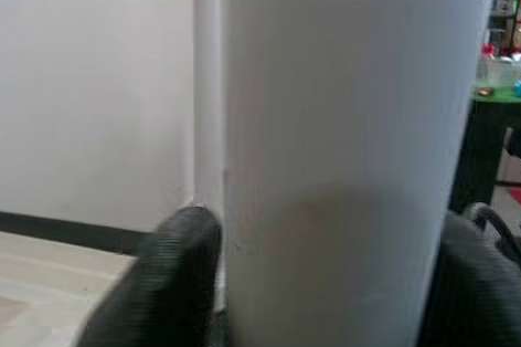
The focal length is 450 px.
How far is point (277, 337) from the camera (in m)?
0.069
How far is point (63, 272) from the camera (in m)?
0.559
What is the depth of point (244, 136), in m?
0.065
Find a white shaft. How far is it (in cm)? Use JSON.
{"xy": [360, 3], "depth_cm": 5.6}
